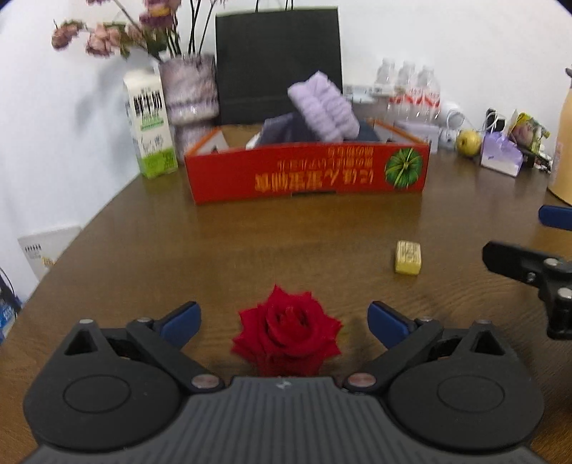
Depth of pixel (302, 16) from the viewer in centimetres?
In this image, the depth of pixel (302, 16) is roughly 39.6cm.
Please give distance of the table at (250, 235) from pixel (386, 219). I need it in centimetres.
The table at (250, 235) and pixel (386, 219) sit about 15.1cm from each other.
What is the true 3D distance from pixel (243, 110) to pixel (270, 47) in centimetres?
As the crow flies, pixel (243, 110) to pixel (270, 47) is 14.8cm.
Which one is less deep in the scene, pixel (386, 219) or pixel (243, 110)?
Of the two, pixel (386, 219) and pixel (243, 110), the one nearest the camera is pixel (386, 219).
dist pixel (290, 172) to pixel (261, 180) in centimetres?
The distance separating pixel (290, 172) and pixel (261, 180) is roughly 3.7cm.
